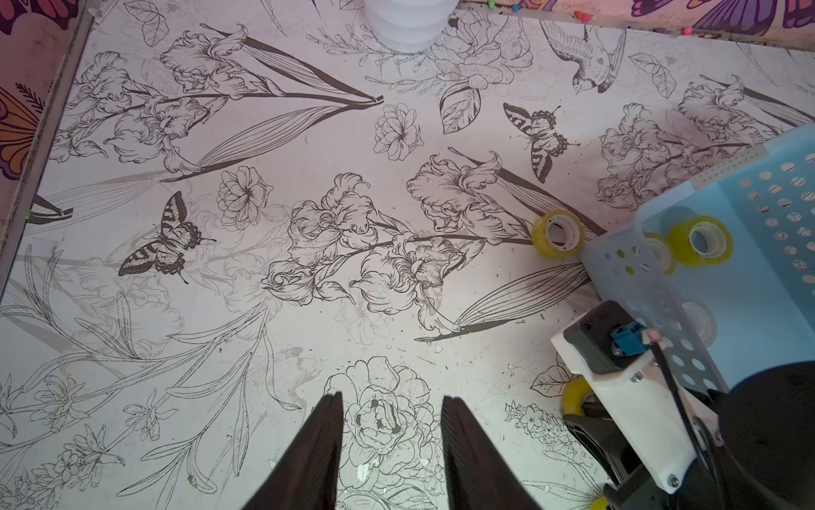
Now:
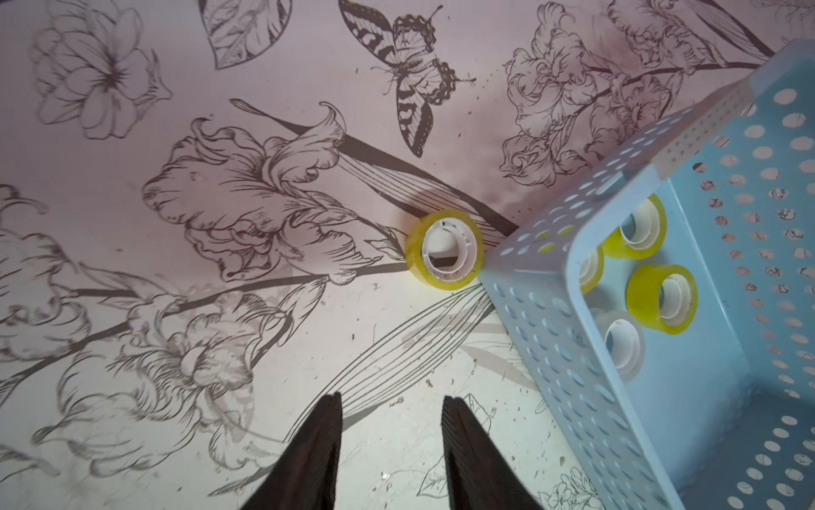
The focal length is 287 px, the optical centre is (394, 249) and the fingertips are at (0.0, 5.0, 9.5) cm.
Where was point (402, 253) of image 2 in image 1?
[529, 234]
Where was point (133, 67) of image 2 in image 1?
[410, 132]
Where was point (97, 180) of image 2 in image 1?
[390, 177]
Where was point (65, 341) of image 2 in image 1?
[367, 243]
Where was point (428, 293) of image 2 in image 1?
[544, 261]
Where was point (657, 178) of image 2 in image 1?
[692, 188]
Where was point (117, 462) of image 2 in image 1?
[378, 307]
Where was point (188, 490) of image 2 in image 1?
[405, 332]
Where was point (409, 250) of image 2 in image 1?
[534, 232]
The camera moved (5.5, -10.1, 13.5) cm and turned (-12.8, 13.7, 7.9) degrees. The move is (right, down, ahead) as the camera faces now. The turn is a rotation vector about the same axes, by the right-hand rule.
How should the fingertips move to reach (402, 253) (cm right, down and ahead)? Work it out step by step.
Same point in image 1: (529, 234)
Lens distortion: small
Corrected for the turn = (529, 234) rotated by (12.8, -13.7, -7.9) degrees = (449, 158)
Shift in y = 158 - 253 = -95 px
Pixels from centre = 158 - 249 = -91 px
Depth = (focal length × move down - pixels from centre × move ahead) / shift = (287 × (-10.1) - (-91) × 13.5) / (-95) = (-2898.7 - (-1228.5)) / (-95) = -1670.2 / (-95) = 17.6 cm
Right of the camera = (x - centre x) × depth / focal length = (402 - 394) × 17.6 / 287 = 0.5 cm
Down from the camera = (y - centre y) × depth / focal length = (253 - 249) × 17.6 / 287 = 0.2 cm
From the fingertips = (right, down, depth) - fingertips = (0.5, 0.2, 17.6) - (0.0, 5.0, 9.5) = (0.5, -4.8, 8.1) cm
Between the fingers? no
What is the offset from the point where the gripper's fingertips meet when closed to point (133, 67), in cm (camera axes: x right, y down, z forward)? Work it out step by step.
Same point in image 1: (410, 132)
Lens distortion: small
Corrected for the turn = (410, 132) rotated by (12.8, -13.7, -7.9) degrees = (314, 48)
Shift in x = 314 - 133 = 181 px
Pixels from centre = 314 - 394 = -80 px
Depth = (focal length × move right - pixels from centre × move ahead) / shift = (287 × 5.5 - (-80) × 13.5) / 181 = (1578.5 - (-1080)) / 181 = 2658.5 / 181 = 14.7 cm
Right of the camera ≈ -13.4 cm
Down from the camera ≈ -8.8 cm
From the fingertips = (right, down, depth) - fingertips = (-13.4, -8.8, 14.7) - (0.0, 5.0, 9.5) = (-13.4, -13.8, 5.2) cm
Between the fingers? no
